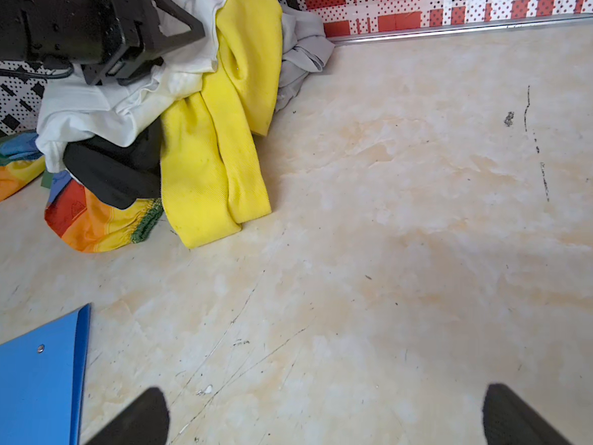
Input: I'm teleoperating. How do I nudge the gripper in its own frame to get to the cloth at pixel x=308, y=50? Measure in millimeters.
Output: Left: 20 mm, up: 67 mm and forward: 433 mm.
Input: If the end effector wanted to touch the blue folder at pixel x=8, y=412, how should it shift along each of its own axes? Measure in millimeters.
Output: Left: 308 mm, down: 221 mm and forward: 155 mm.
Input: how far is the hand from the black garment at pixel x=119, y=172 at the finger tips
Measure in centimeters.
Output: 35 cm.
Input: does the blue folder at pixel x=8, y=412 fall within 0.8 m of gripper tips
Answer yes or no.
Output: Yes.
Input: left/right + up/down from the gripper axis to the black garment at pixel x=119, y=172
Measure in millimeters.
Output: Left: 213 mm and down: 35 mm.
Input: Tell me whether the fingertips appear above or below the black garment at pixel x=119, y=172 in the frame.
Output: Below.
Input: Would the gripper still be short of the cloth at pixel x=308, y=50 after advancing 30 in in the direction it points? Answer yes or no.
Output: No.
